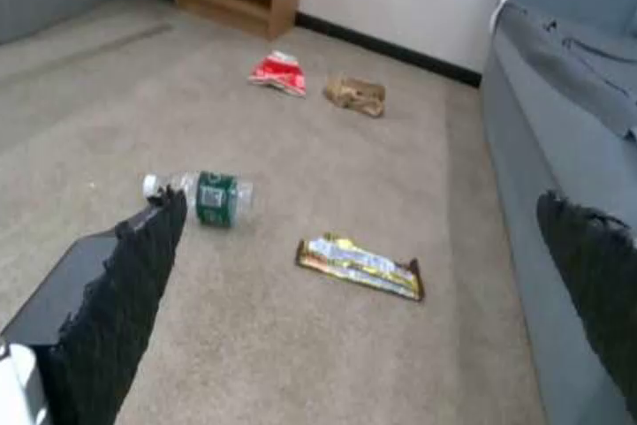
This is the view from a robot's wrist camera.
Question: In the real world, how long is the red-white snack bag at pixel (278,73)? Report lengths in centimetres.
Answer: 14.1 cm

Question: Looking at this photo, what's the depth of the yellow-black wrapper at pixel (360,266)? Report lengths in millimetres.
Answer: 715 mm

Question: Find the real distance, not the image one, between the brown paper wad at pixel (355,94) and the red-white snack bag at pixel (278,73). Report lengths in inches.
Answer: 9.1 in

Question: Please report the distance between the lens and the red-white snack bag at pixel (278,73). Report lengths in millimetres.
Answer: 1270 mm

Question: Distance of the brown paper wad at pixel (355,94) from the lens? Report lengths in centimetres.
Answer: 126.0 cm

